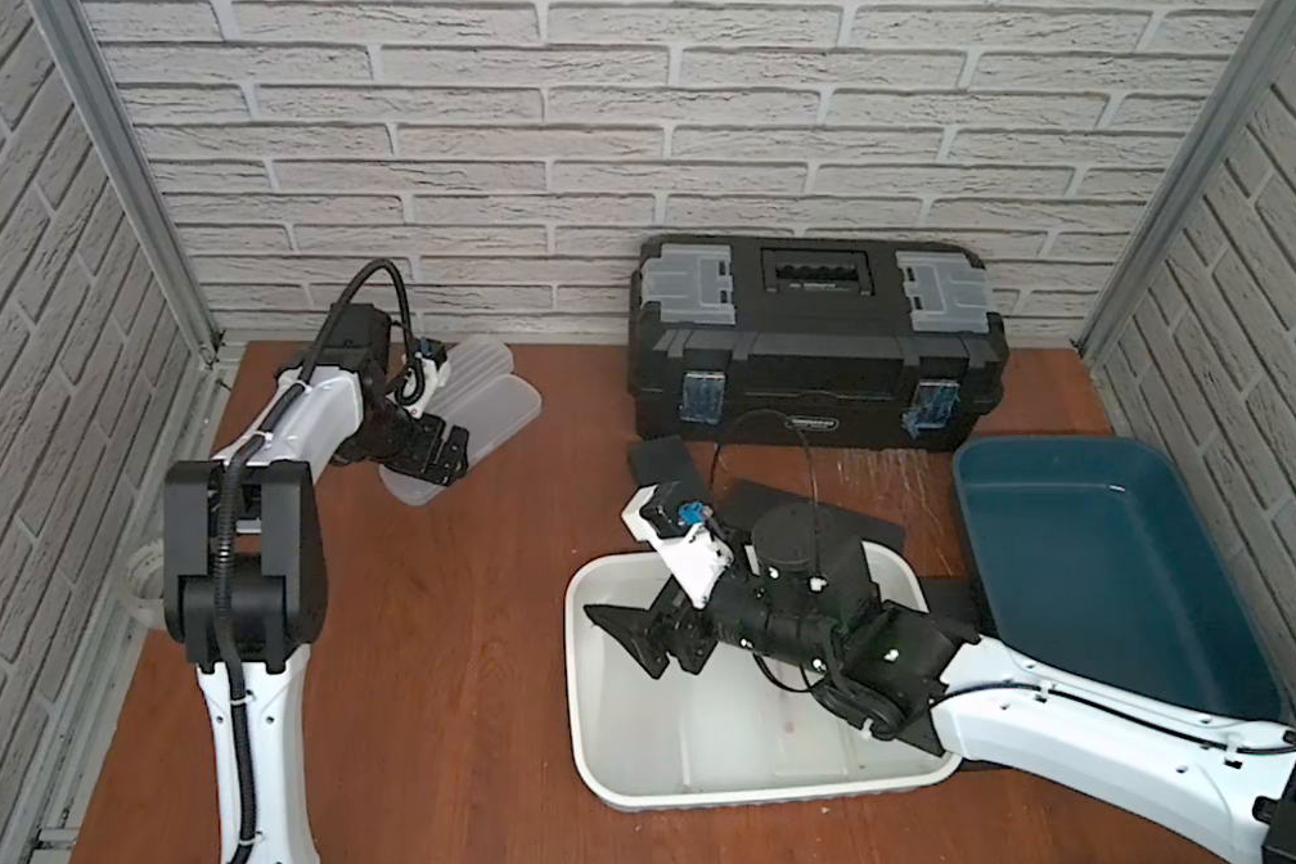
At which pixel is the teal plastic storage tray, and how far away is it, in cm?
(1111, 571), 105.0 cm
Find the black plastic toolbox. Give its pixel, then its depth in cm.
(757, 340), 99.6 cm
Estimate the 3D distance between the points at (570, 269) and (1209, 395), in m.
0.755
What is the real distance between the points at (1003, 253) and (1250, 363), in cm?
30.2
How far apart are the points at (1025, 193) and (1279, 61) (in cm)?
26.2
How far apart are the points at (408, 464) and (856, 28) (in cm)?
64.1
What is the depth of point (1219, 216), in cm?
103.2
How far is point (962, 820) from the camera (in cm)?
85.3
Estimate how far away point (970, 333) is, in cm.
100.1
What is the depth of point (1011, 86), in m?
0.999
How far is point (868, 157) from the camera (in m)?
1.067
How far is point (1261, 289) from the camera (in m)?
0.962
